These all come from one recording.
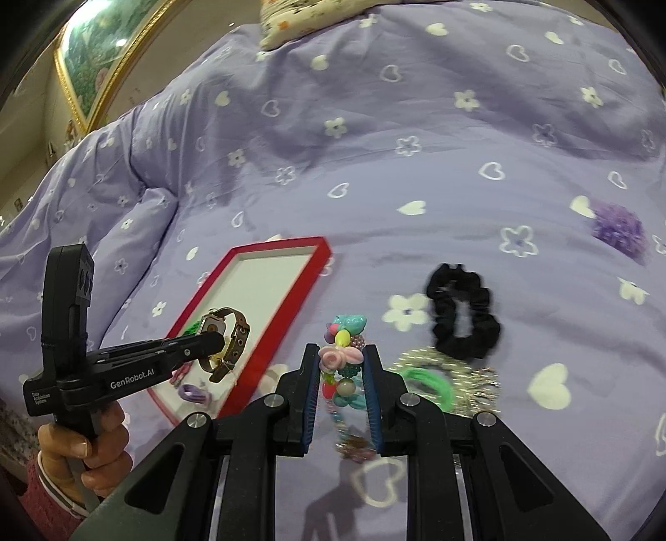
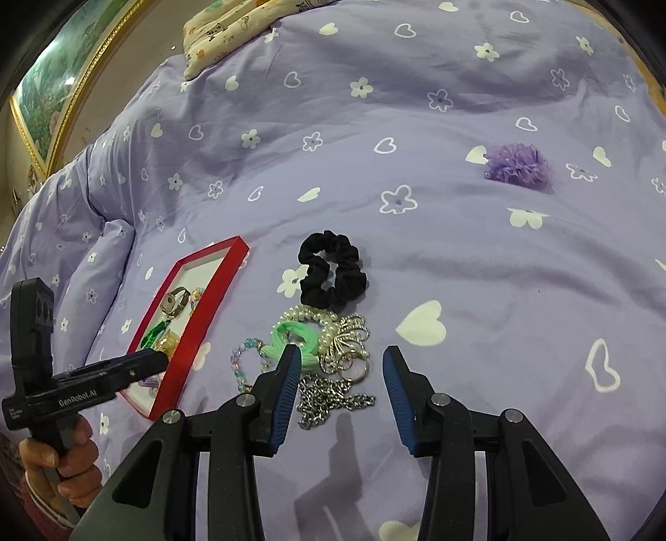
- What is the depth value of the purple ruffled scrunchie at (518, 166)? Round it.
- 20 cm
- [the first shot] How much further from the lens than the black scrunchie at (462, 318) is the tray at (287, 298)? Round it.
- 8 cm
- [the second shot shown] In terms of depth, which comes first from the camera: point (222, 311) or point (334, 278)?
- point (334, 278)
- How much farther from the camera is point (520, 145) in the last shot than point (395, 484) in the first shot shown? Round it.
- 7 cm
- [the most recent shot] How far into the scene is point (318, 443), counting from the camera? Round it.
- 15 cm
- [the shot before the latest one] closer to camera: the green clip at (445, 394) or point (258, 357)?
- the green clip at (445, 394)
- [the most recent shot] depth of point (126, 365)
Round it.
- 14 cm
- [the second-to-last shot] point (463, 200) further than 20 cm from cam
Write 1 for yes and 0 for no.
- 1
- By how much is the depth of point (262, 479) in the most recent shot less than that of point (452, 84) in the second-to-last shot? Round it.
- 16 cm
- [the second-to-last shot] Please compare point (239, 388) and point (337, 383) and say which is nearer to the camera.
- point (337, 383)
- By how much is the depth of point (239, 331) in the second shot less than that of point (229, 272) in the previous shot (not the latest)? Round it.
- 17 cm
